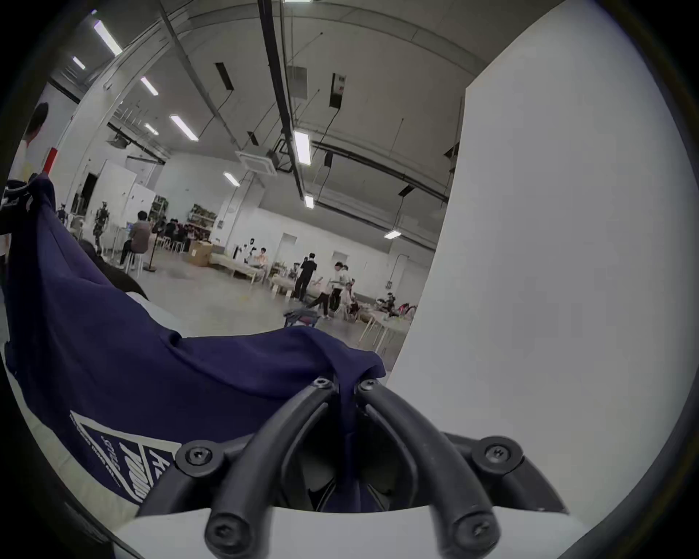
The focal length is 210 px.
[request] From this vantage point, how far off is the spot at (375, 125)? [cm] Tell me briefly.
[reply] The spot at (375, 125) appears at a camera distance of 432.6 cm.
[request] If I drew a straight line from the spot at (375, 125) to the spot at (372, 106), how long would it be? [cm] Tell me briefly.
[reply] The spot at (375, 125) and the spot at (372, 106) sit about 58.5 cm from each other.
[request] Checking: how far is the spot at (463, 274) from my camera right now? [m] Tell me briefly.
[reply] The range from the camera to the spot at (463, 274) is 0.689 m.
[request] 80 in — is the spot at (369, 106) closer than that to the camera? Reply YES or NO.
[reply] NO
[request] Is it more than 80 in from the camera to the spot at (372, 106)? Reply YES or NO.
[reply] YES
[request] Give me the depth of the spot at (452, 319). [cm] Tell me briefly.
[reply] From the viewpoint of this photo, the spot at (452, 319) is 66.6 cm away.
